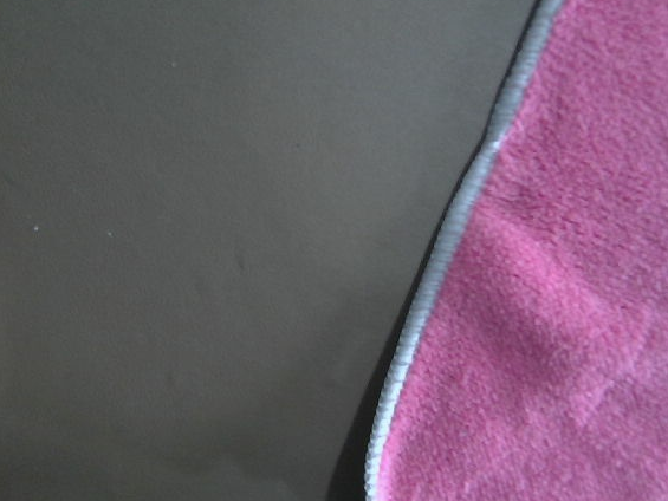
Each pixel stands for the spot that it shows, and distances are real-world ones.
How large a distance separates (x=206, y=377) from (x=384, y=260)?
0.06 meters

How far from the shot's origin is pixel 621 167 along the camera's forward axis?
168 millimetres

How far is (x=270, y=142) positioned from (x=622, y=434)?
5.59 inches

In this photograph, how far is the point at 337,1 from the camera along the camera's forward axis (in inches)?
6.41

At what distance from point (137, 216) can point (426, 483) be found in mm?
120

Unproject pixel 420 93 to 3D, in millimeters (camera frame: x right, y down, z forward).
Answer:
(26, -47, 166)

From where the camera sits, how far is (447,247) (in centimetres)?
16.7

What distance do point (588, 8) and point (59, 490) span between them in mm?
216

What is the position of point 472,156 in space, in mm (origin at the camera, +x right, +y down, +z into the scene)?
(42, -29, 168)

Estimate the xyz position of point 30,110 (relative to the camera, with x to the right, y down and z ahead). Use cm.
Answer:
(-8.7, -4.0, 15.9)

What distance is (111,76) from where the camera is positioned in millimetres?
160

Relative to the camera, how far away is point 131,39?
160mm

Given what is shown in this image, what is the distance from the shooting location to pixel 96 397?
163 millimetres

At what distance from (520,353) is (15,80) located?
169 millimetres

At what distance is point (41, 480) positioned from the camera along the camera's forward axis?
0.536 feet

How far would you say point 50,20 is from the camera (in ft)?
0.52

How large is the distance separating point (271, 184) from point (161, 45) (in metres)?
0.05

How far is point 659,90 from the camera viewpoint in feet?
0.55
